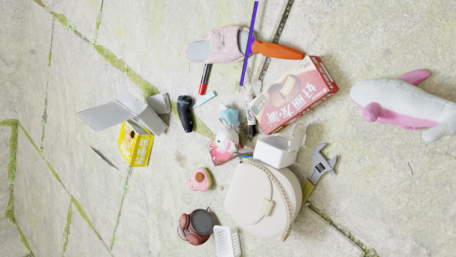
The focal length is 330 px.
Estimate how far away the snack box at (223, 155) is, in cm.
112.3
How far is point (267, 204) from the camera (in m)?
0.891
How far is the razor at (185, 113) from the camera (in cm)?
120.9
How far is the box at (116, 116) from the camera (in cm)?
122.5
